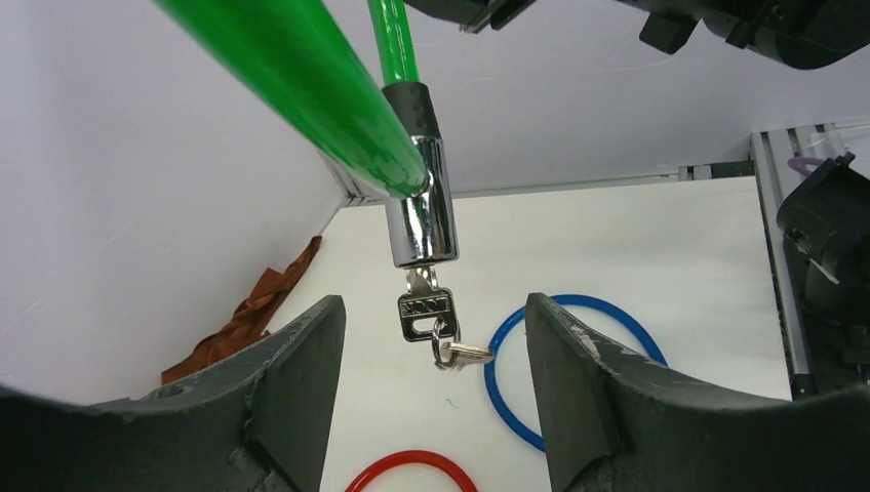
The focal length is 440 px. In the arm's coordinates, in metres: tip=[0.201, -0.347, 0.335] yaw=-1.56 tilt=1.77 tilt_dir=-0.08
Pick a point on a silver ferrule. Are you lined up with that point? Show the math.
Silver ferrule: at (421, 226)
Going straight down, the gripper lands at: (436, 302)
Gap right in the picture ≈ 0.007 m (measured parallel to the ground, though from here the point appears left of the landing spot)
Gap up in the picture ≈ 0.004 m
Picture right, in the arm's axes = (cos(yaw), sin(yaw)) = (cos(-1.56), sin(-1.56)) = (0.011, -1.000)
Picture up, in the arm's axes = (-sin(yaw), cos(yaw)) = (1.000, 0.011)
Move = gap right · picture right + gap up · picture up = 0.007 · (0.011, -1.000) + 0.004 · (1.000, 0.011) = (0.004, -0.007) m
Goal = tip + move = (0.201, -0.347) + (0.004, -0.007) = (0.205, -0.354) m
Distance to move = √(0.004² + (-0.007)²) = 0.008 m
Lined up (within 0.02 m)? 0.008 < 0.02, so yes
